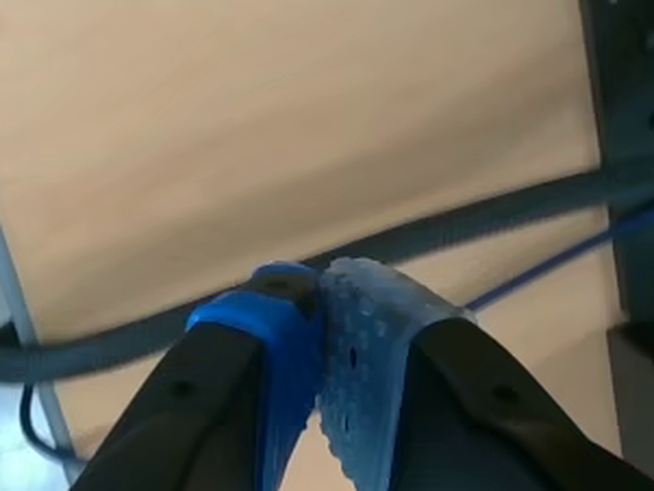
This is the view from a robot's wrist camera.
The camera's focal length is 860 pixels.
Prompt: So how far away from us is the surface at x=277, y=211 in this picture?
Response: Somewhere near 341 millimetres.

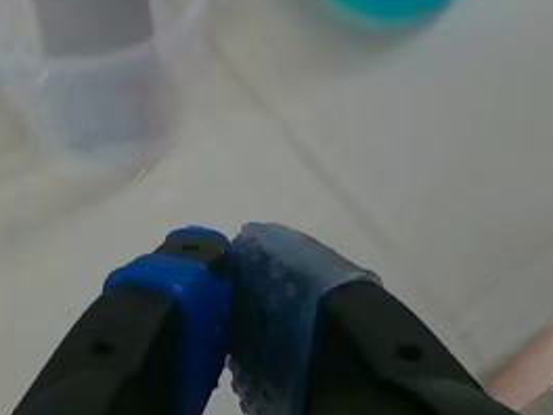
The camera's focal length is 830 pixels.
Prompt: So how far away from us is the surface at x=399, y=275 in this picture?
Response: Somewhere near 318 millimetres.

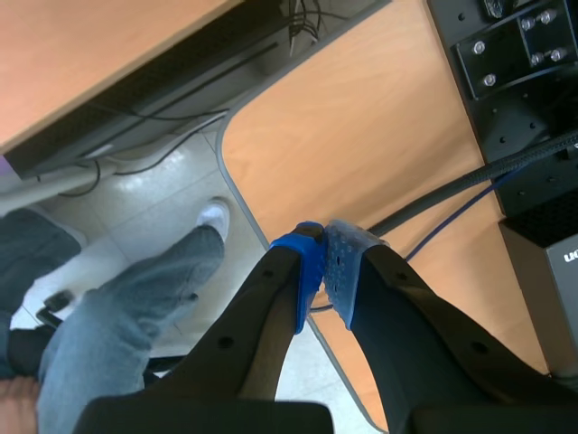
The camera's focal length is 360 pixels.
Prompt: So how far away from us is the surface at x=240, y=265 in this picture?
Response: Somewhere near 1221 millimetres.

